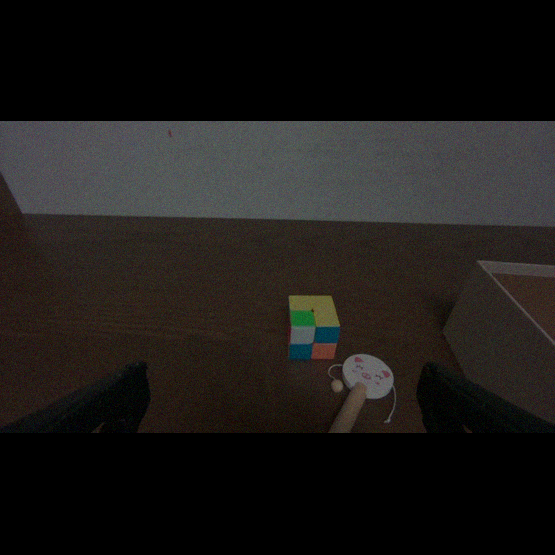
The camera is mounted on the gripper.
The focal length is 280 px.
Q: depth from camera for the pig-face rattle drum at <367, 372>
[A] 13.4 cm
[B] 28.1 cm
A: B
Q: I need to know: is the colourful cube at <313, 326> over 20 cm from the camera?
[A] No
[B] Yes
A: B
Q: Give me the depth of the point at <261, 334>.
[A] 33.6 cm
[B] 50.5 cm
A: A
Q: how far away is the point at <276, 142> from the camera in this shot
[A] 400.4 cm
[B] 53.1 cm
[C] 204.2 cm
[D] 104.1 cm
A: B
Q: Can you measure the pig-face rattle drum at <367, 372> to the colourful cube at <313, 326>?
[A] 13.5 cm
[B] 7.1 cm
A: B
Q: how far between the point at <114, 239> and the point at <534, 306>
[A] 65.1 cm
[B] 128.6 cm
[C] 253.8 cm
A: A
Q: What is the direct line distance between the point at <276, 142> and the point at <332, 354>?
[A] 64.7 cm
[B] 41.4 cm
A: B
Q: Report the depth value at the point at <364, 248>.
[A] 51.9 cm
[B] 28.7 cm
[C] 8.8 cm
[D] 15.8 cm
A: A
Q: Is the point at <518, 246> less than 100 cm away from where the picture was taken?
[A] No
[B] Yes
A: B
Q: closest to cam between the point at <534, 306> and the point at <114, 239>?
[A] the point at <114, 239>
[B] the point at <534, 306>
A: B
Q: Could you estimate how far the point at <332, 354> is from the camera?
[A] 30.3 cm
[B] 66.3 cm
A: A
